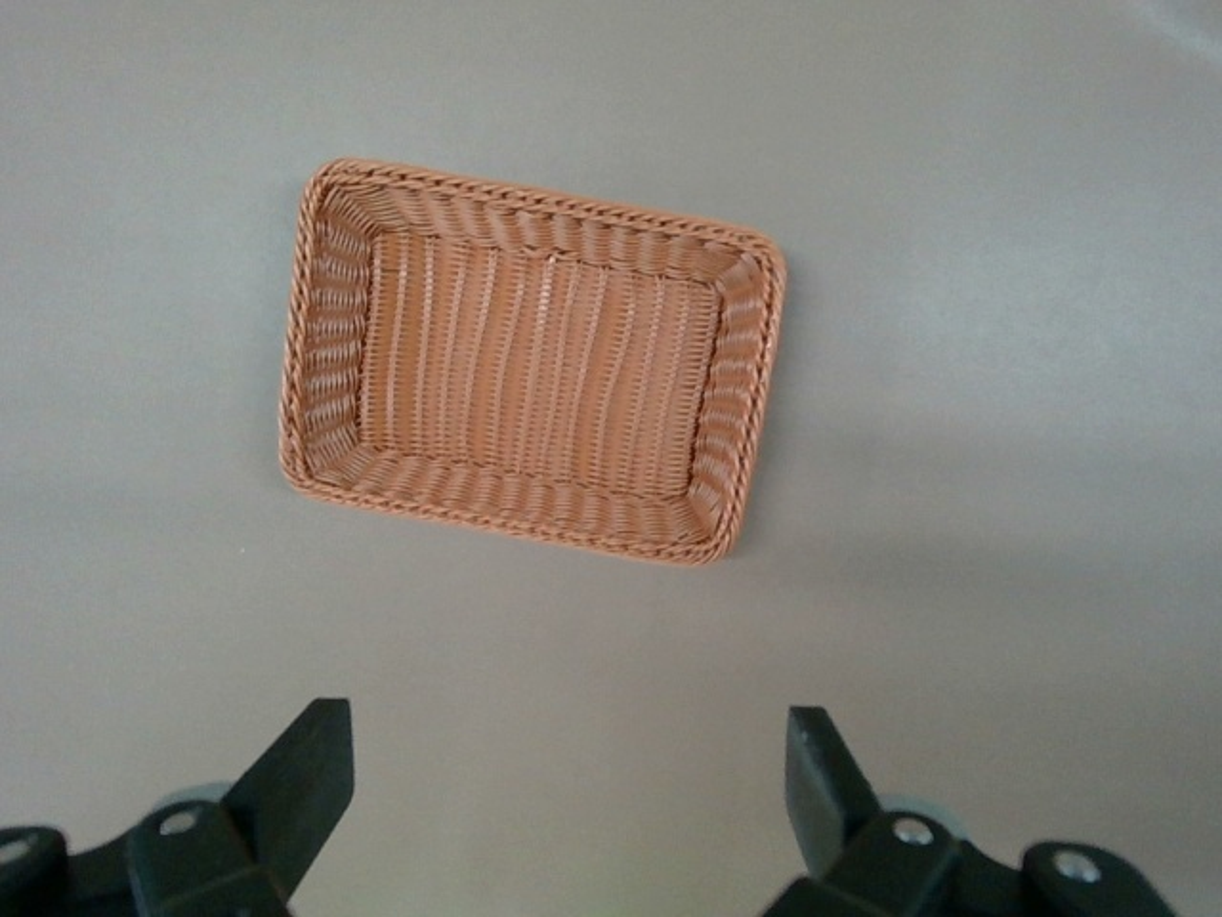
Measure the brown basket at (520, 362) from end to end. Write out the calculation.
Real size ≈ 34.4 cm
Edges: (290, 319), (762, 405)
Apparent size = √((762 - 290)² + (405 - 319)²) = 480 px
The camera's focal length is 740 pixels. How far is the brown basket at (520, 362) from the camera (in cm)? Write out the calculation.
Distance = focal length × real size / apparent size = 740 × 34.4 / 480 = 53.0 cm
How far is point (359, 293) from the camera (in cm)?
57.6
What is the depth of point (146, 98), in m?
0.565
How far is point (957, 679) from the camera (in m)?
0.626
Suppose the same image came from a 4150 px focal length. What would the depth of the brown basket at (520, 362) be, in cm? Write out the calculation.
Distance = focal length × real size / apparent size = 4150 × 34.4 / 480 = 297.4 cm
